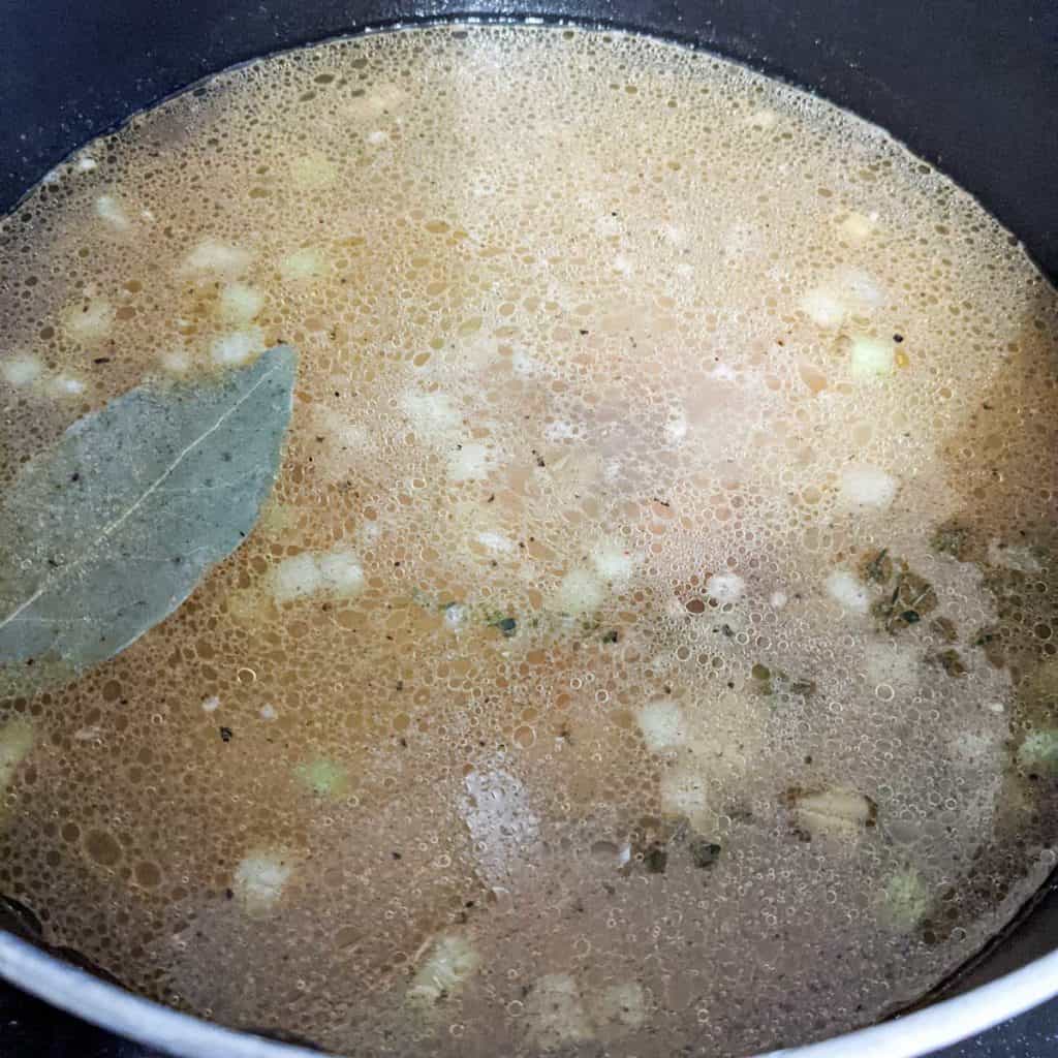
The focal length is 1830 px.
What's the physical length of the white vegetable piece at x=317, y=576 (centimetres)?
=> 1.7cm
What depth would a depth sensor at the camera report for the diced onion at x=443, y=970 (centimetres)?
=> 30.6cm
